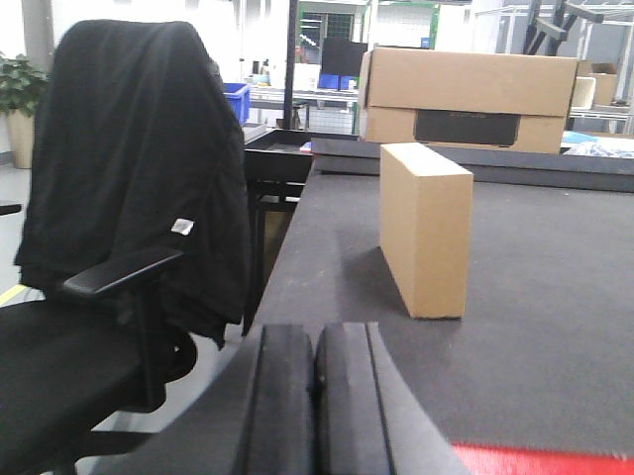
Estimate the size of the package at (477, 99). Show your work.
Real span ≈ 44.9 cm
Endpoints: (361, 93), (568, 105)
Apparent span = √((568 − 361)² + (105 − 93)²) = 207 px
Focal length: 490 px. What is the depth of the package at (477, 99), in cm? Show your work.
Depth = focal length × real span / apparent span = 490 × 44.9 / 207 = 106.3 cm
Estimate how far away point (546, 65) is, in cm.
103.5
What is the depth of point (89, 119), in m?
1.000
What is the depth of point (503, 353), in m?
0.420
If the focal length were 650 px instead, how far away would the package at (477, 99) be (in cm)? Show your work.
Depth = focal length × real span / apparent span = 650 × 44.9 / 207 = 141.0 cm
